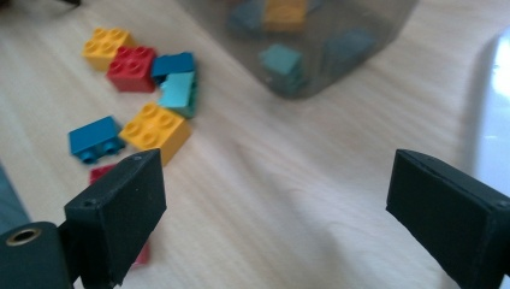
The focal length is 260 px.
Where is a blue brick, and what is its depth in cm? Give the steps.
Pixel: (94, 141)
Opposite edges: (71, 151), (118, 132)
Apparent size = √((118 − 71)² + (151 − 132)²) = 51 px
Real size ≈ 3.2 cm
Distance from the camera = focal length × real size ÷ apparent size = 260 × 3.2 ÷ 51 = 16.3 cm
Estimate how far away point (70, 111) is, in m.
0.209
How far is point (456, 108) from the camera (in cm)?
17.5
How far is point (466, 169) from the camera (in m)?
0.153
